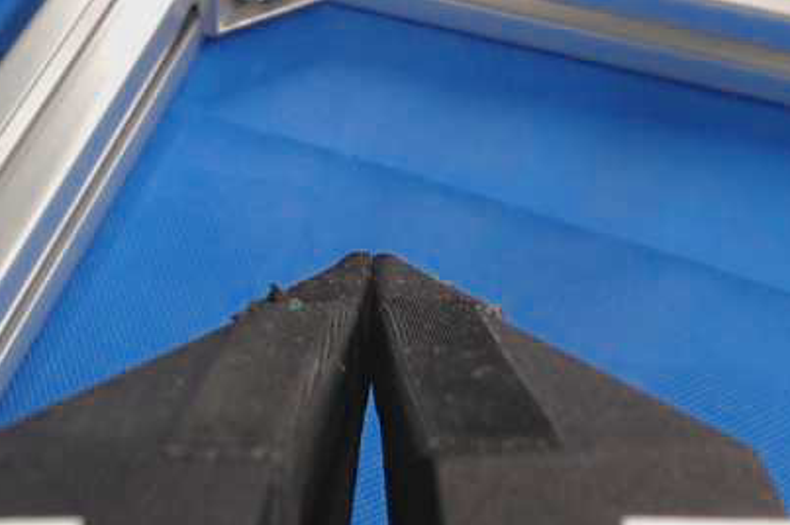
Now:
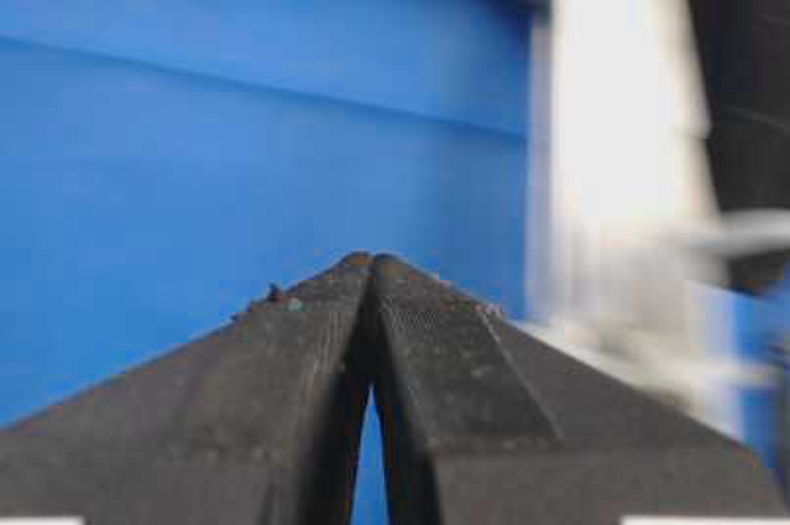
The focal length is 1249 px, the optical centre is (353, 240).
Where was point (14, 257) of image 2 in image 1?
hidden
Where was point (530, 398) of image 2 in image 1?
on the gripper
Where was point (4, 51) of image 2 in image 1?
[545, 235]
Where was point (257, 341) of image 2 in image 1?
on the gripper
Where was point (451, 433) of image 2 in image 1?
on the gripper
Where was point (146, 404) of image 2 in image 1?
on the gripper
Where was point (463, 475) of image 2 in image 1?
on the gripper
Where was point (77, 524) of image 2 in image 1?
on the gripper
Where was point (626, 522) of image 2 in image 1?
on the gripper
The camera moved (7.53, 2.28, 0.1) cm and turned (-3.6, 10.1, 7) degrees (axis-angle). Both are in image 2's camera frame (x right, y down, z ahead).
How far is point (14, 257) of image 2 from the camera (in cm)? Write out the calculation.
Same point in image 1: hidden, so can't triangulate
Depth ≈ 26.4 cm
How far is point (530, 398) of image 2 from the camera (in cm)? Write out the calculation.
Same point in image 1: it moves with the camera, so can't triangulate
Depth ≈ 9.0 cm
